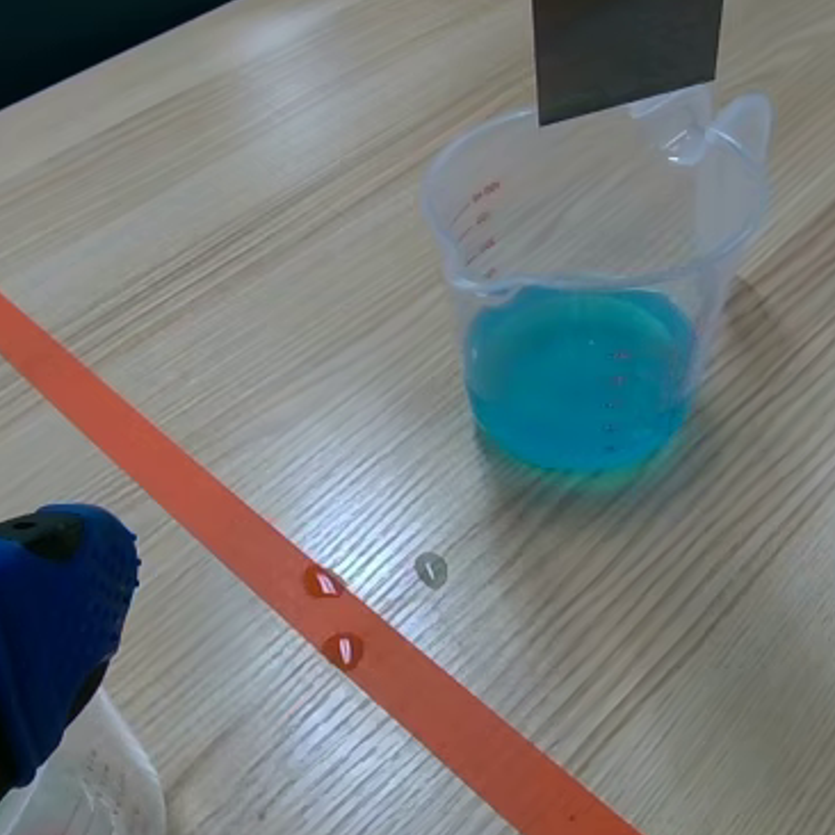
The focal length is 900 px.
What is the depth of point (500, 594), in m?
0.27
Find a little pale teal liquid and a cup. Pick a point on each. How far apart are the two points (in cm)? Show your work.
Little pale teal liquid: pixel (573, 373), depth ~ 25.3 cm
Cup: pixel (592, 236), depth ~ 30.9 cm
Gap across the image ~ 5.8 cm
Depth gap = 30.9 - 25.3 = 5.6 cm
Straight-line distance = sqrt(gap across the image**2 + depth gap**2) = sqrt(5.8**2 + 5.6**2) = 8.1 cm
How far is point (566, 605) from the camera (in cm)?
26.2
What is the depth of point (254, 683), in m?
0.26
